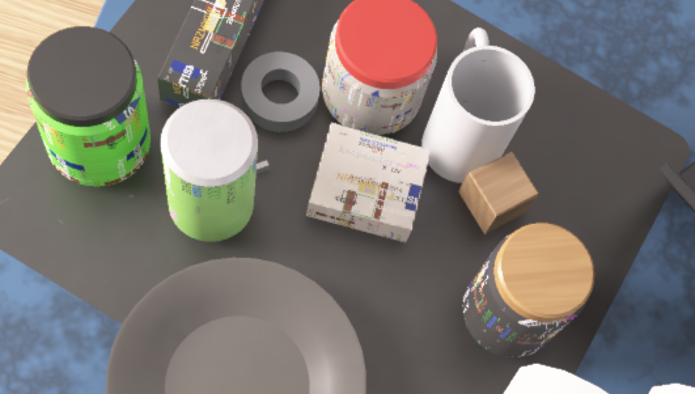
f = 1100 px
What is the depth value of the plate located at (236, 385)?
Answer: 82.0 cm
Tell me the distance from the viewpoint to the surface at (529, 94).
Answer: 81.8 cm
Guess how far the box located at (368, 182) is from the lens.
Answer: 86.3 cm
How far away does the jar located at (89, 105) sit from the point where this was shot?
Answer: 76.5 cm
